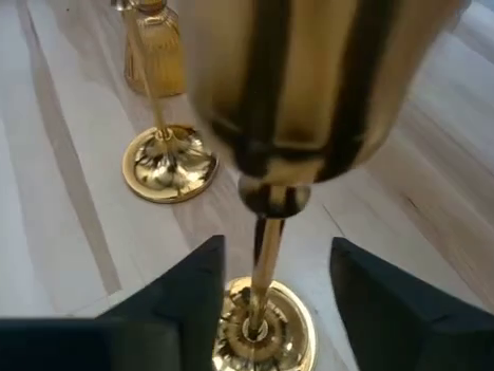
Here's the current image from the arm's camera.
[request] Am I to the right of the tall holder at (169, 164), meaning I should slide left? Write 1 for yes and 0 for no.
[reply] 1
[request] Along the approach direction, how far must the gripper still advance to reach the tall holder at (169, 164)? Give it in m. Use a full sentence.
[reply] For the fingertips to be even with the tall holder at (169, 164), the arm must advance 0.122 m.
